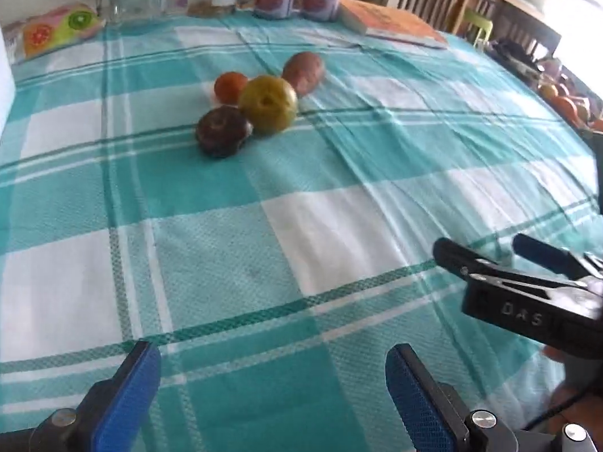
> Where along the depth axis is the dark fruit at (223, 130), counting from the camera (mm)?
The dark fruit at (223, 130) appears at a camera distance of 237 mm.
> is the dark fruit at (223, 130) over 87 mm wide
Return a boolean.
false
